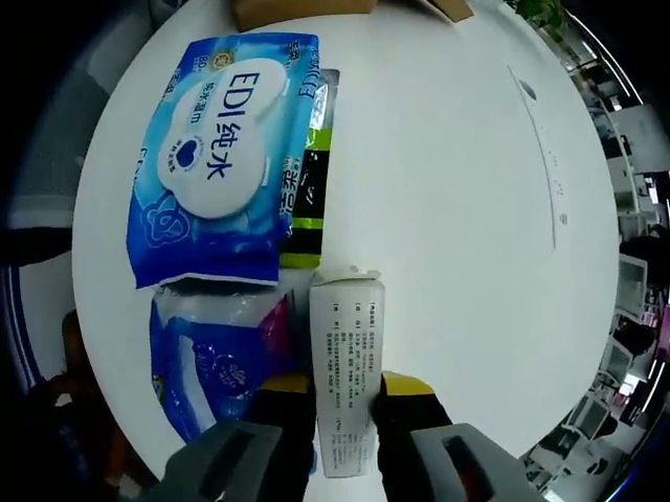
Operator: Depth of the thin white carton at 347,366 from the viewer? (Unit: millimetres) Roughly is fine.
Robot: 87
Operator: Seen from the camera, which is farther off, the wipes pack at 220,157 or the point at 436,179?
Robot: point at 436,179
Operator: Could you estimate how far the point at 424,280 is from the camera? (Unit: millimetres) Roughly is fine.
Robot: 150
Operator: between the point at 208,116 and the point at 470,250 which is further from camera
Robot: point at 470,250
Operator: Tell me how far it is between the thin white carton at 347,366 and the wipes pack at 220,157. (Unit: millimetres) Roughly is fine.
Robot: 118
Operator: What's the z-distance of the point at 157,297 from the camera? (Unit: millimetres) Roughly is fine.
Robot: 98
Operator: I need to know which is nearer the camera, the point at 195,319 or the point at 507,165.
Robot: point at 195,319
